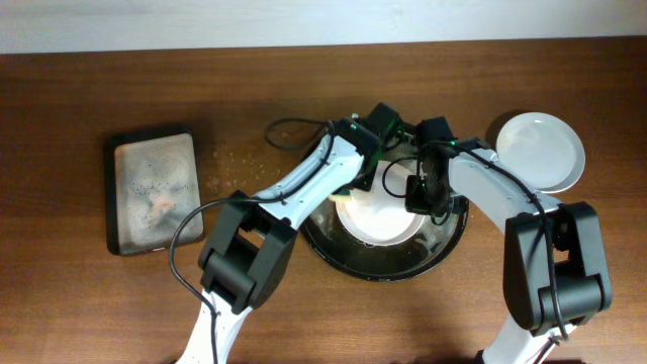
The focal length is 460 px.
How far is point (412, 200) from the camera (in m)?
0.844
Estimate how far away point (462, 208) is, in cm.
83.8
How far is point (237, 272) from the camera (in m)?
0.543
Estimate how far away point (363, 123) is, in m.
0.734
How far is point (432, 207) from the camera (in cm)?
83.8
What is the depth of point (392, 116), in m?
0.733
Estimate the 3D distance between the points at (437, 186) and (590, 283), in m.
0.302
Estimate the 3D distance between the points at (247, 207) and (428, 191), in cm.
38.5
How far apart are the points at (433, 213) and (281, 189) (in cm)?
38.6
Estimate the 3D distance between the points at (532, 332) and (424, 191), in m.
0.344
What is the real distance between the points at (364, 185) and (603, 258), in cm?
42.4
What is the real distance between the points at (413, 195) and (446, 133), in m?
0.143
